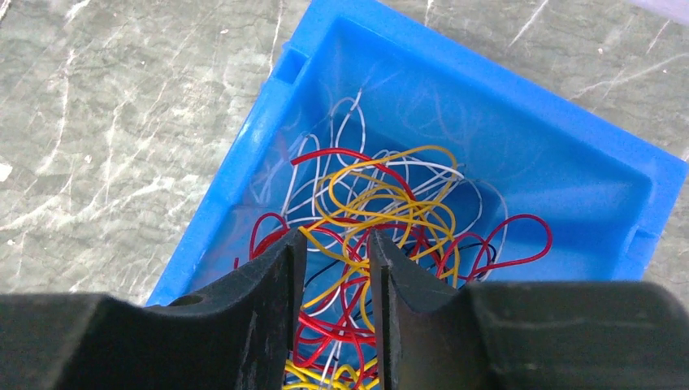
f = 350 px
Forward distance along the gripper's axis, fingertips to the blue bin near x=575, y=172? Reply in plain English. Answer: Around 21 mm to go.
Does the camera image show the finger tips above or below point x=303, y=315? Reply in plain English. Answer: In the camera image, the finger tips are above point x=303, y=315.
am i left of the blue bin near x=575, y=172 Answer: Yes
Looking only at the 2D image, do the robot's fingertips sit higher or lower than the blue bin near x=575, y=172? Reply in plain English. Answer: In the 2D image, the robot's fingertips appear lower than the blue bin near x=575, y=172.
